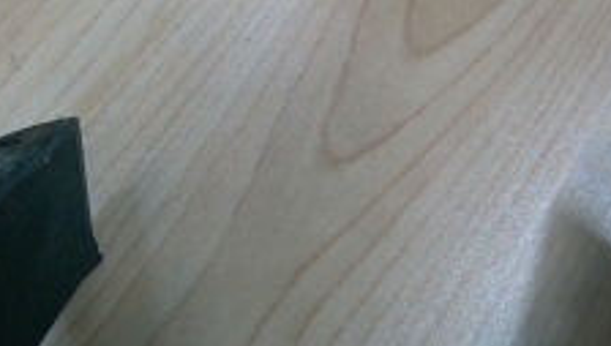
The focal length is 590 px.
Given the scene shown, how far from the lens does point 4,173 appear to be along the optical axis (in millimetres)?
69

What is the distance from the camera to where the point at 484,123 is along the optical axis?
10.7 centimetres

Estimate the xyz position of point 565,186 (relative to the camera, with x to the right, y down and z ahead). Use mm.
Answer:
(45, 2, 103)

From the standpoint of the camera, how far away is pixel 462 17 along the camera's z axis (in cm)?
11.6

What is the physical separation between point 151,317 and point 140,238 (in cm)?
1.3

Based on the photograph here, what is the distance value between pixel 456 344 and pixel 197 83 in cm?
6.3

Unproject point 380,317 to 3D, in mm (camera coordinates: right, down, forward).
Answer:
(12, 22, 95)

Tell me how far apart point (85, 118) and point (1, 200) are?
0.139 feet

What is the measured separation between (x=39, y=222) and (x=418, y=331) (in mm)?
57

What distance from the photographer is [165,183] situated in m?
0.102

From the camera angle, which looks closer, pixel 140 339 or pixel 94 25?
pixel 140 339

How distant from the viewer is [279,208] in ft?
0.331

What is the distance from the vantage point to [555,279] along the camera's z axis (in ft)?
0.319

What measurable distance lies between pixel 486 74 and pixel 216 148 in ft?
0.172

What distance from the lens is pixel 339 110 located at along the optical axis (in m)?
0.108

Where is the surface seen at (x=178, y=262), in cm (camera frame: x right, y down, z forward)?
(-2.1, 1.4, 9.7)

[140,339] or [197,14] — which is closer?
[140,339]

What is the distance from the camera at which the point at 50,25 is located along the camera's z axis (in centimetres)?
11.3

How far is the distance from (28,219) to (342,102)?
0.189 feet

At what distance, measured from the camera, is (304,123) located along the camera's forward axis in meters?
0.107
